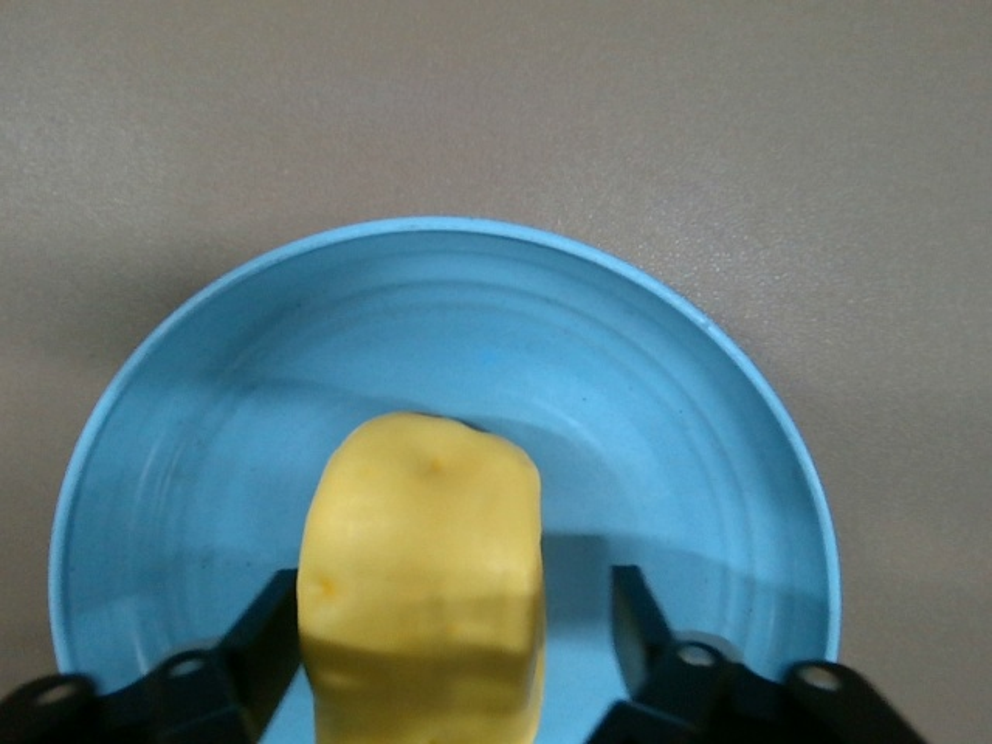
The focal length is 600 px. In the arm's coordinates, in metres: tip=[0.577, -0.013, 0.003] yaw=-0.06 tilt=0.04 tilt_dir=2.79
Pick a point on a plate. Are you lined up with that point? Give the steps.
Plate: at (512, 329)
Going straight down, the gripper lands at: (459, 592)
Gap right in the image ≈ 0.015 m
Gap up in the image ≈ 0.072 m
Image right, in the arm's axes = (cos(yaw), sin(yaw)) = (cos(-0.06), sin(-0.06)) = (0.998, -0.060)
Image up, in the arm's axes = (-sin(yaw), cos(yaw)) = (0.060, 0.998)
Move = gap right * image right + gap up * image up = 0.015 * (0.998, -0.060) + 0.072 * (0.060, 0.998) = (0.019, 0.071) m
Target = tip + move = (0.577, -0.013) + (0.019, 0.071) = (0.596, 0.058) m
Length of the move = sqrt(0.019^2 + 0.071^2) = 0.073 m
Lined up (within 0.02 m)? 0.073 >= 0.02, so no
